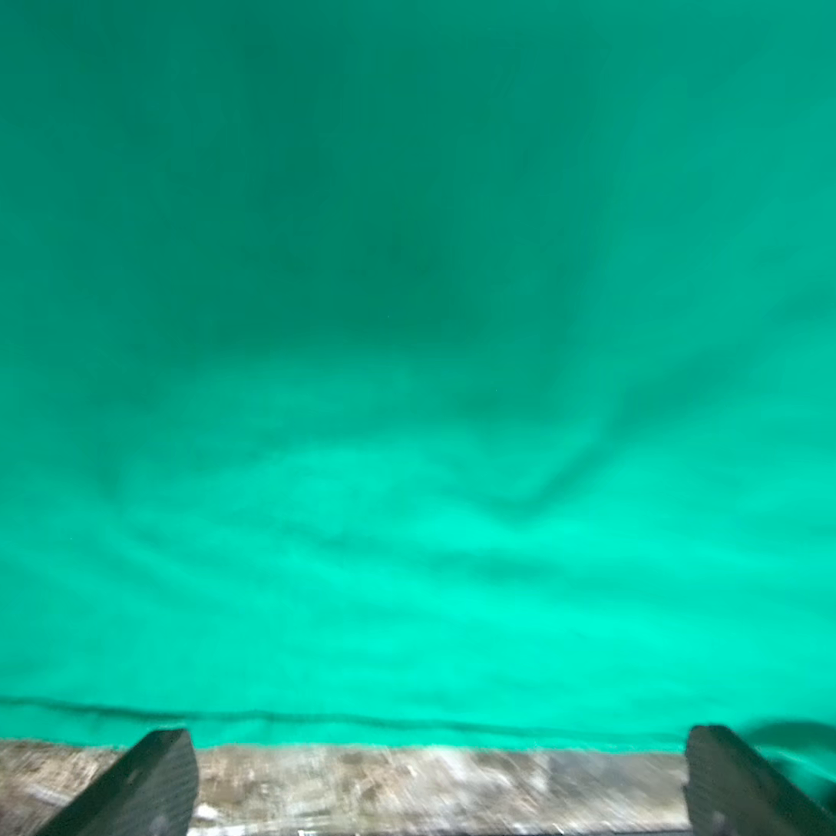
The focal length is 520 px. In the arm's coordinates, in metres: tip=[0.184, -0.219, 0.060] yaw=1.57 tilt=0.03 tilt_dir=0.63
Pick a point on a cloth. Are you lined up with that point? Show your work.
Cloth: at (388, 372)
Going straight down, the gripper lands at: (433, 559)
Error right in the picture ≈ -0.010 m
Error up in the picture ≈ 0.051 m
Picture right, in the arm's axes = (cos(yaw), sin(yaw)) = (cos(1.57), sin(1.57)) = (0.001, 1.000)
Picture up, in the arm's axes = (-sin(yaw), cos(yaw)) = (-1.000, 0.001)
Move = error right × picture right + error up × picture up = -0.010 × (0.001, 1.000) + 0.051 × (-1.000, 0.001) = (-0.051, -0.010) m
New position = tip + move = (0.184, -0.219) + (-0.051, -0.010) = (0.133, -0.229) m
Length of the move = √((-0.051)² + (-0.010)²) = 0.052 m
Lined up (within 0.02 m)? 0.052 ≥ 0.02, so no
